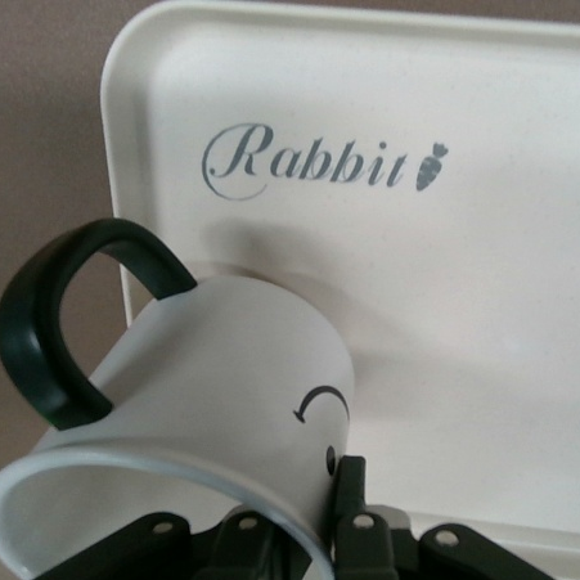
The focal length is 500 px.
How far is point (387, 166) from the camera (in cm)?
17.3
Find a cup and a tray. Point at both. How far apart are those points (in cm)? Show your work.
Cup: pixel (212, 410), depth ≈ 12.6 cm
Tray: pixel (518, 208), depth ≈ 17.4 cm
Offset across the image ≈ 11.1 cm
Depth offset = 17.4 − 12.6 = 4.8 cm
Distance = √(offset across the image² + depth offset²) = √(11.1² + 4.8²) = 12.1 cm
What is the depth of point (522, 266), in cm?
18.2
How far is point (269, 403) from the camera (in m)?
0.137
